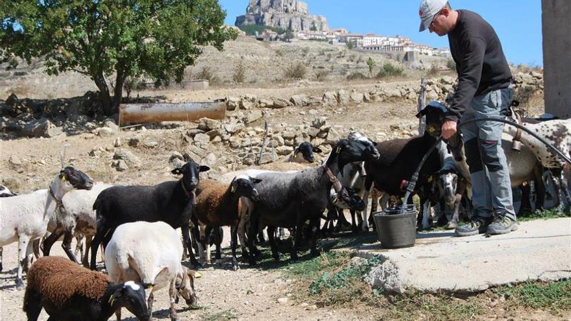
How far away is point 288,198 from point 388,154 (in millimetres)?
1960

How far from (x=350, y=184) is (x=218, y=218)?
8.78ft

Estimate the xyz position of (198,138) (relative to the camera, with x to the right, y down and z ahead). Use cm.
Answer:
(-321, -82, 2520)

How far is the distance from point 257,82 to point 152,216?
3114cm

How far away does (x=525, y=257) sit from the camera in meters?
6.84

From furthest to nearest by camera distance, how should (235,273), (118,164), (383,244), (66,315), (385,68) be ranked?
(385,68) > (118,164) > (235,273) > (383,244) > (66,315)

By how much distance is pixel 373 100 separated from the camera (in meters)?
31.2

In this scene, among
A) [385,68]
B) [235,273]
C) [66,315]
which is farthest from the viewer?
[385,68]

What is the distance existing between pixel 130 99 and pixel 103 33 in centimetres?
590

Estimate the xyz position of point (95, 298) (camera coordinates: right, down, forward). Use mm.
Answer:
(-1863, 1357, 6684)

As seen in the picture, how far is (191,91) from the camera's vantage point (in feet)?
116

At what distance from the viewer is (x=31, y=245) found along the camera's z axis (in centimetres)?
1107

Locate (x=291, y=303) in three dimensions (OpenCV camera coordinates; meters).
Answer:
(0.07, 1.66, 7.90)

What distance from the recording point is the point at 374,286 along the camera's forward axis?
7.30 metres

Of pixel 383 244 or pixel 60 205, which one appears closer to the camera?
pixel 383 244

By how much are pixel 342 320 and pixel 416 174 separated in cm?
200

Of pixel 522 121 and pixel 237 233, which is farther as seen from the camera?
pixel 237 233

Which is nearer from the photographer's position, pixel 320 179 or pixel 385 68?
pixel 320 179

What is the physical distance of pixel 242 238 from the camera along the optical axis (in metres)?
11.4

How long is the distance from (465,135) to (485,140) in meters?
0.38

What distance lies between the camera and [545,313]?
609 centimetres

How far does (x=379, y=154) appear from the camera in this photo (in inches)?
452

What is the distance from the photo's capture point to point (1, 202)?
10.9 m
